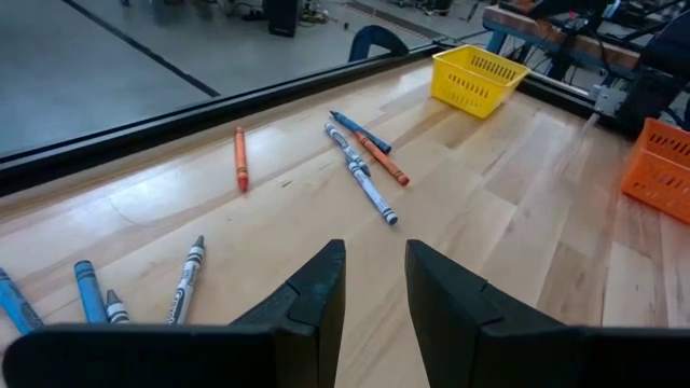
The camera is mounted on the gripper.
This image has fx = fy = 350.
If the end effector wanted to touch the blue crayon located at <25, 318>, how should it shift along each of its own axes (cm)? Tell me briefly.
Answer: Move the gripper 16.8 cm left, 5.9 cm down and 4.2 cm forward.
Is the gripper lined up with the red-orange crayon located at <372, 149> to within 1.4 cm?
Answer: no
Please tell me the depth of the red-orange crayon located at <372, 149> as seen from the camera. Answer in cm. Tell me briefly.
Answer: Roughly 36.1 cm.
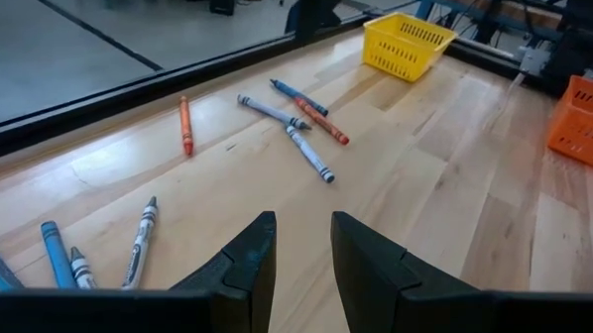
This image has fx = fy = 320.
Is the gripper lined up with the red-orange crayon located at <302, 104> to within 4 cm?
Answer: yes
Please tell me the depth of the red-orange crayon located at <302, 104> as seen from the camera. Answer in cm. Tell me briefly.
Answer: Roughly 36.9 cm.
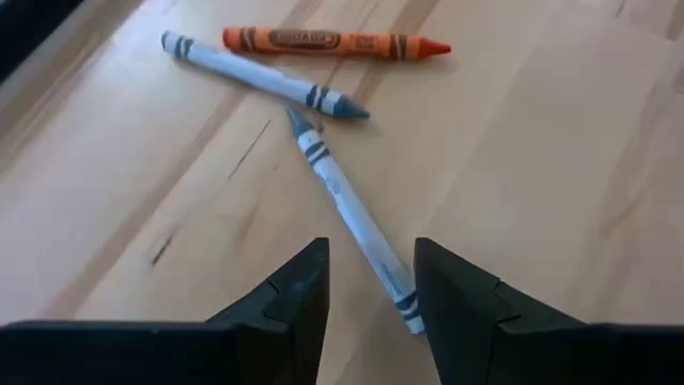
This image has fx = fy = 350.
Is the gripper lined up with the red-orange crayon located at <248, 39> to within 4.6 cm?
Answer: no
Please tell me the depth of the red-orange crayon located at <248, 39> as seen from the camera. Answer in cm. Tell me briefly.
Answer: Roughly 13.9 cm.
